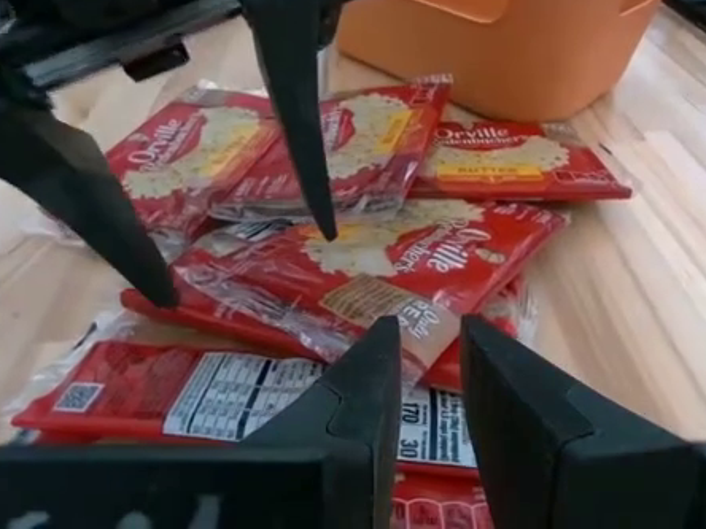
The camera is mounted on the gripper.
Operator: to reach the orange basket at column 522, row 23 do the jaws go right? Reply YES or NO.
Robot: YES
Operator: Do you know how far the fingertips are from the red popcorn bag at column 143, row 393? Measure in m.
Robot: 0.118 meters
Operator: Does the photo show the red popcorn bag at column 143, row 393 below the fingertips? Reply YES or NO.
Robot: YES
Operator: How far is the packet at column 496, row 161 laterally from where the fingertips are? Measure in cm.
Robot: 5.7 centimeters right
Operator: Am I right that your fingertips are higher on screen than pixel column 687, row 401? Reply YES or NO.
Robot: YES
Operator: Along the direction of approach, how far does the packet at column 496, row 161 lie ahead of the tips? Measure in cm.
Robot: 22.0 centimeters
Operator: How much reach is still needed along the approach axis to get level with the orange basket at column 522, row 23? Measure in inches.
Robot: 10.2 inches
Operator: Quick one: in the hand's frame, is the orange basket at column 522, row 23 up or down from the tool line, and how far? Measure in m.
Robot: 0.074 meters up
